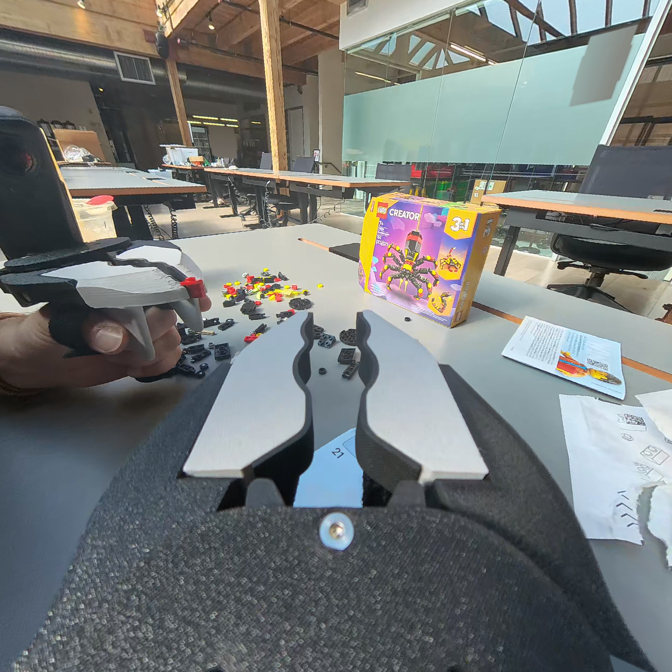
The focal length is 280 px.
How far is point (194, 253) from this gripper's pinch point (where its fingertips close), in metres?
0.592

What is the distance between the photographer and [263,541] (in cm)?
4.8

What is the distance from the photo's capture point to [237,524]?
5.0cm

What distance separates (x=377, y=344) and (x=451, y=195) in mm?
4657

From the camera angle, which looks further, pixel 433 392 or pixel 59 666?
pixel 433 392

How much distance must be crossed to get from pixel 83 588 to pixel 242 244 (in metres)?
0.730

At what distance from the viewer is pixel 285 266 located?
0.566m

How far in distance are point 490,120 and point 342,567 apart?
14.773ft

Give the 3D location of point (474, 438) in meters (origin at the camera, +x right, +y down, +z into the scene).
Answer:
(0.034, 0.025, 0.070)

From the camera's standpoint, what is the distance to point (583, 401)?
0.252 m

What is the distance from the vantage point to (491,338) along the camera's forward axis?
1.151ft

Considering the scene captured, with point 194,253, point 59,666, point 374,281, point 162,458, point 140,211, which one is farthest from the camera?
point 140,211

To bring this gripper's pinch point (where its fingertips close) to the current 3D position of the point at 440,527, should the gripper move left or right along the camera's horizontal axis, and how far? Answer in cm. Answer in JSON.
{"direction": "right", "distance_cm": 1.9}

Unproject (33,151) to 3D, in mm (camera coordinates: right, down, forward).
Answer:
(-190, -116, 177)

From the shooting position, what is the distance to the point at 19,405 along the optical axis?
0.238m

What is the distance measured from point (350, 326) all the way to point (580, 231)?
1.544 m

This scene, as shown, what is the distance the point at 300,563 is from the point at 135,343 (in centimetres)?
17.7

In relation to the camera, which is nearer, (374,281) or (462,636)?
(462,636)

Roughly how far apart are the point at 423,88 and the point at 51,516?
201.32 inches

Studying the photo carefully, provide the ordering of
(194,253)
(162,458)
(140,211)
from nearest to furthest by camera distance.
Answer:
(162,458), (194,253), (140,211)

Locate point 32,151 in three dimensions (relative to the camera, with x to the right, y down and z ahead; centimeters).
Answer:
(-19.0, -11.6, 17.7)

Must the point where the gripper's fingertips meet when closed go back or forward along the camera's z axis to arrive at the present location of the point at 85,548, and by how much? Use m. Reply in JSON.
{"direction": "back", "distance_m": 0.093}

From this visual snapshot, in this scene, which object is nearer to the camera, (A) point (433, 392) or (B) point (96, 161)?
(A) point (433, 392)

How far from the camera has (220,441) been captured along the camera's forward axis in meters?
0.068

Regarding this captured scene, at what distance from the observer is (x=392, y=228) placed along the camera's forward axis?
38.6 centimetres

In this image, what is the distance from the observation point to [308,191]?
2826 millimetres

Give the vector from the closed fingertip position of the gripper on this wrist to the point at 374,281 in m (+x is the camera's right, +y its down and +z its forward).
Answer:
(0.061, -0.075, 0.298)
